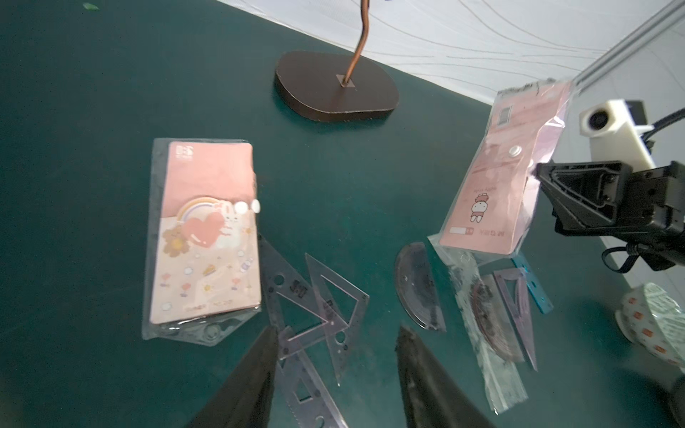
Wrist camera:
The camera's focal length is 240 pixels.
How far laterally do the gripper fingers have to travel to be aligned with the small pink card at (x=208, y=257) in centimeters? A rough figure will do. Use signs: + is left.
11

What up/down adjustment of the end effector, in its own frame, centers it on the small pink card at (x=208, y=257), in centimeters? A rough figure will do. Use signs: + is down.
4

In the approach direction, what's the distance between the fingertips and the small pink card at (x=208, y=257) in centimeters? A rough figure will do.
10

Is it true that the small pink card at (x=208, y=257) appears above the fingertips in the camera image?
yes

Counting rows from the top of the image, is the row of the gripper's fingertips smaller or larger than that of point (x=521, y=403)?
smaller

